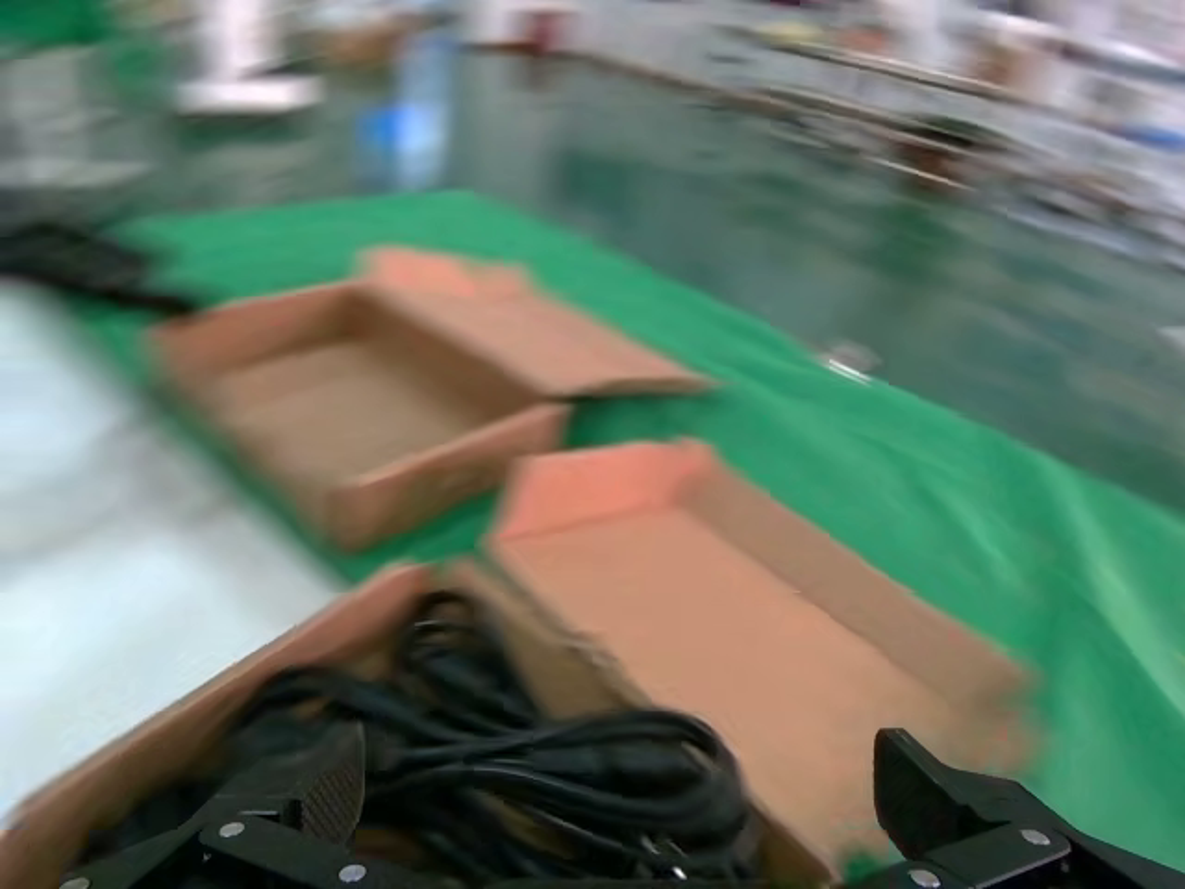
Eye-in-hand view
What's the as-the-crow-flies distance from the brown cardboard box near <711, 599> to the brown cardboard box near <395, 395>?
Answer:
310 mm
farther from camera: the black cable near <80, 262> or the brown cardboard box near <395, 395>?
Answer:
the brown cardboard box
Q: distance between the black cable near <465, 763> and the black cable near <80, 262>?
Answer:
366 mm
